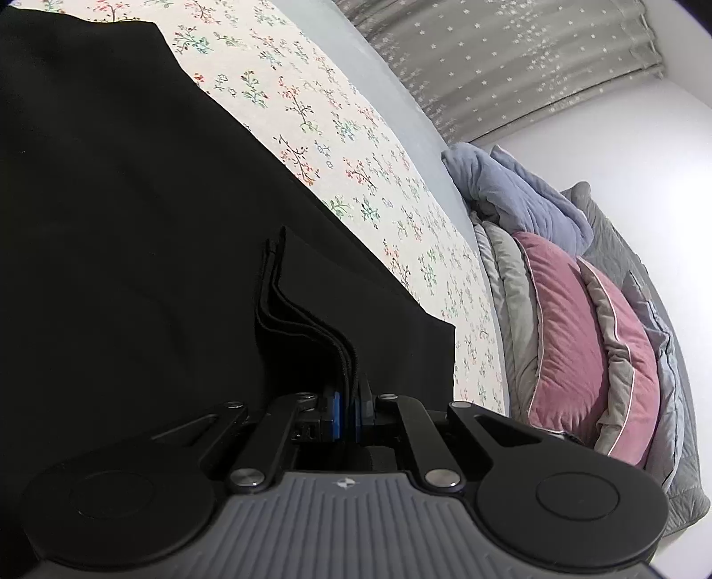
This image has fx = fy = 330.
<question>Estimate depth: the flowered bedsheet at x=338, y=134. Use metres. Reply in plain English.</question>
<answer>The range from the camera to the flowered bedsheet at x=338, y=134 is 0.333 metres.</answer>
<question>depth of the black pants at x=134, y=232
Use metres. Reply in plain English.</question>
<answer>In this image, the depth of the black pants at x=134, y=232 is roughly 0.120 metres.</answer>
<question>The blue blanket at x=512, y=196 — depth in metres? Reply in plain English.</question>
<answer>The camera depth at the blue blanket at x=512, y=196 is 0.849 metres.</answer>
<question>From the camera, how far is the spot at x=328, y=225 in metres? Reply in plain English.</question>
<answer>From where the picture was taken, the spot at x=328, y=225 is about 0.225 metres away.</answer>
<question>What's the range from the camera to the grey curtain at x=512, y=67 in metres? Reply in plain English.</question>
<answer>In this image, the depth of the grey curtain at x=512, y=67 is roughly 1.614 metres.</answer>
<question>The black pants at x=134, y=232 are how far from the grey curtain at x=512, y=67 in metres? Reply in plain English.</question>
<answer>The direct distance between the grey curtain at x=512, y=67 and the black pants at x=134, y=232 works out to 2.489 metres.</answer>
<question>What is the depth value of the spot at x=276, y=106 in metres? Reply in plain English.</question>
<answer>The distance from the camera to the spot at x=276, y=106 is 0.253 metres.</answer>
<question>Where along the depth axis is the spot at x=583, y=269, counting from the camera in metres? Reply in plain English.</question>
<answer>The z-distance from the camera to the spot at x=583, y=269 is 0.679 metres.</answer>
